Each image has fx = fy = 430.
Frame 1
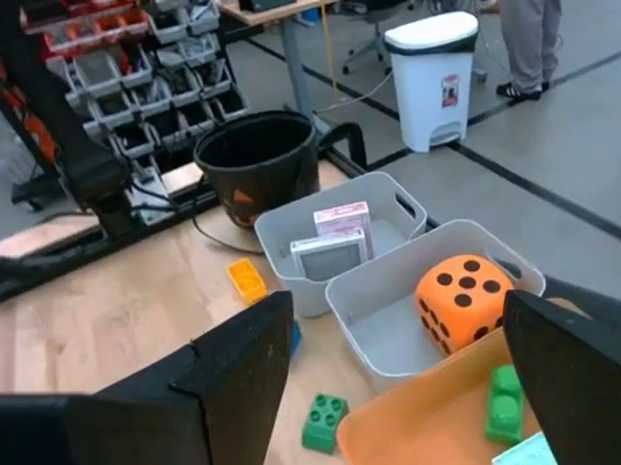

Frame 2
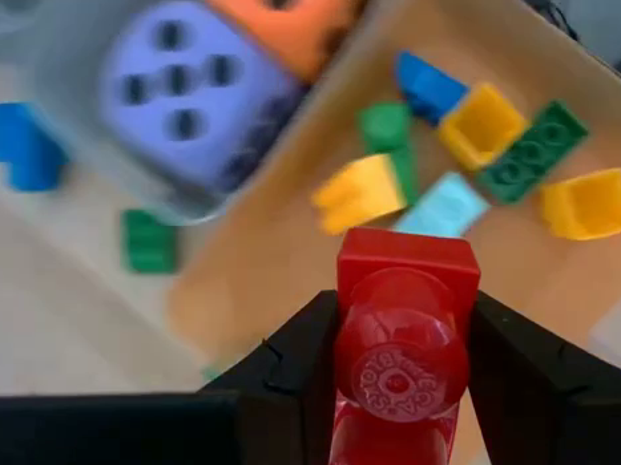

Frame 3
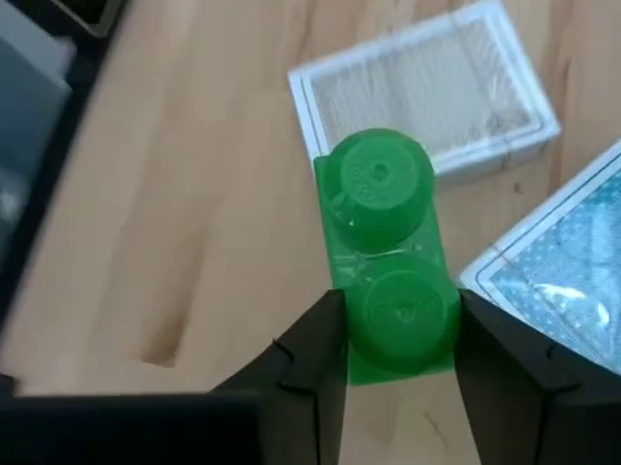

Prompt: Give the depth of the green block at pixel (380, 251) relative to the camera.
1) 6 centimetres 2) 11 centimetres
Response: 2

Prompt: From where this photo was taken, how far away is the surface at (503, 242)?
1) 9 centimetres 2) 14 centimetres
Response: 2

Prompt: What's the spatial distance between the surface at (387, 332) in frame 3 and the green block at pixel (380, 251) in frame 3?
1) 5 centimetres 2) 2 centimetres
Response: 2

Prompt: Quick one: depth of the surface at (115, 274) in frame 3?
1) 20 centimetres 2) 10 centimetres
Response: 1

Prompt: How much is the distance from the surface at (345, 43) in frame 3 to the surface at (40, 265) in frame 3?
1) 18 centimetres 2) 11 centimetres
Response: 1

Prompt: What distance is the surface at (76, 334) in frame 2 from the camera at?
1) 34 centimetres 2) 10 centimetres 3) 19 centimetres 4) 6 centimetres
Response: 1

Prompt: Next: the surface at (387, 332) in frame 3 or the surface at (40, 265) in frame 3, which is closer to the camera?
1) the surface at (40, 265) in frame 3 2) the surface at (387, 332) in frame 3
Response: 2

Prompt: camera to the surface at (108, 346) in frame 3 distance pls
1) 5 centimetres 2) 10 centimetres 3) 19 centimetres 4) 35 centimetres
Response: 3

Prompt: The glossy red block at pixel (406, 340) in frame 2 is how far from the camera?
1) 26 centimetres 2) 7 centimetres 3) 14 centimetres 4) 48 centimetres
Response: 2

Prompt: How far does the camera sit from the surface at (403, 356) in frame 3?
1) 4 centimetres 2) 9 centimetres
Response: 2

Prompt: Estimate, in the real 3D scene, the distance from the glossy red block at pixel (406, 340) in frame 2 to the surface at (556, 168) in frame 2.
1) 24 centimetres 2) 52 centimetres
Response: 1

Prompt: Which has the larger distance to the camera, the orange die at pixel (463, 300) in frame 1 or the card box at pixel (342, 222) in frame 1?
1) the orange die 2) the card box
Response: 2

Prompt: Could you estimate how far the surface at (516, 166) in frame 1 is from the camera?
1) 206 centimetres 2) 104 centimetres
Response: 1

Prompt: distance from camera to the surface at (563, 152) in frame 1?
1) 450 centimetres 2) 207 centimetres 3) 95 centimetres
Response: 2

